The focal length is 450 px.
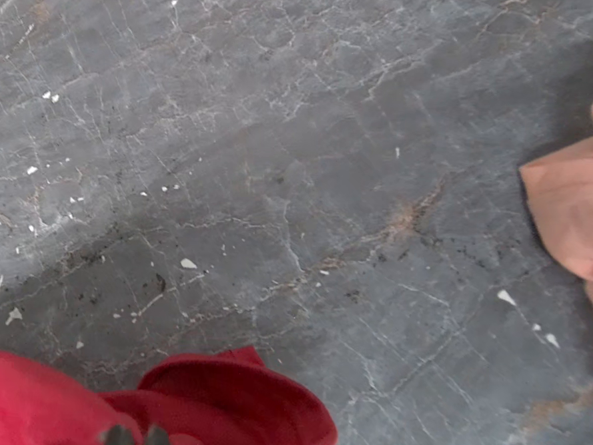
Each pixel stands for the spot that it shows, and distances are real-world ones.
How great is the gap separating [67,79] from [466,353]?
28.0 cm

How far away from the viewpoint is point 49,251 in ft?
0.819

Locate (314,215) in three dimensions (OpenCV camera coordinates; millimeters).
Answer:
(7, -4, 275)

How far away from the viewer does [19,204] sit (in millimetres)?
254

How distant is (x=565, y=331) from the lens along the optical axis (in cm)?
27.5

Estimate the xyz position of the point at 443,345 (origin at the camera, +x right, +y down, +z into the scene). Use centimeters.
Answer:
(6.7, 5.6, 26.6)

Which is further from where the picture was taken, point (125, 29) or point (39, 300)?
point (125, 29)

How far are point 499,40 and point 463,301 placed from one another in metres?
0.149

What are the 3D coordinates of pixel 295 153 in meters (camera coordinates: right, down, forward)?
(-0.003, -0.039, 0.284)

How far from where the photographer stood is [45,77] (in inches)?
10.96

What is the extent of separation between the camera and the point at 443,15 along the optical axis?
31.7cm

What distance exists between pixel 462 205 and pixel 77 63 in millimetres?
253

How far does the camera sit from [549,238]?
27.7 centimetres

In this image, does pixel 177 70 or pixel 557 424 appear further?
pixel 177 70

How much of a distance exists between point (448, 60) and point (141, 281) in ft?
0.728

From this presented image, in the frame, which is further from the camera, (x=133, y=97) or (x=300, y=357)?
(x=133, y=97)

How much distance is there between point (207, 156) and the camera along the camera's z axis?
10.91 inches

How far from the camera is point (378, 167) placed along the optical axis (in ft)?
0.942

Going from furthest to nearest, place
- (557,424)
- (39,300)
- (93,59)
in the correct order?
(93,59) → (557,424) → (39,300)

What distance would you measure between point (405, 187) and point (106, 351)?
0.190 metres

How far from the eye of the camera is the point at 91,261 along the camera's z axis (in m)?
0.252

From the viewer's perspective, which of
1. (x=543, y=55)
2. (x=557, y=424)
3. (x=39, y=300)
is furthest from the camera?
(x=543, y=55)

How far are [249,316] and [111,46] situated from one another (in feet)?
0.644
